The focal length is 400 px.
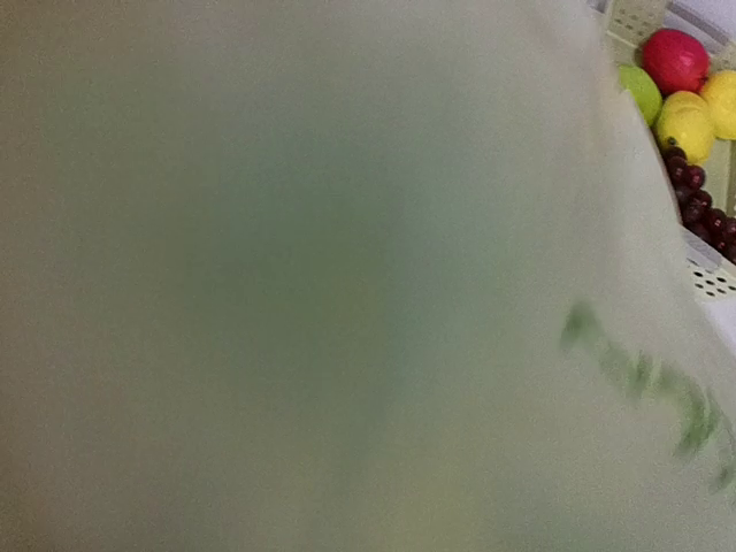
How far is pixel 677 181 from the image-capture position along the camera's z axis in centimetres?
22.8

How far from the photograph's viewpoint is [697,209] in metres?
0.23

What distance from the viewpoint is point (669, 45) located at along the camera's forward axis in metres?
0.27

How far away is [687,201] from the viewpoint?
0.23 meters

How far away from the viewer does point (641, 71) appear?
0.847ft

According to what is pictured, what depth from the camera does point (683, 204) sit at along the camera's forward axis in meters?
0.23
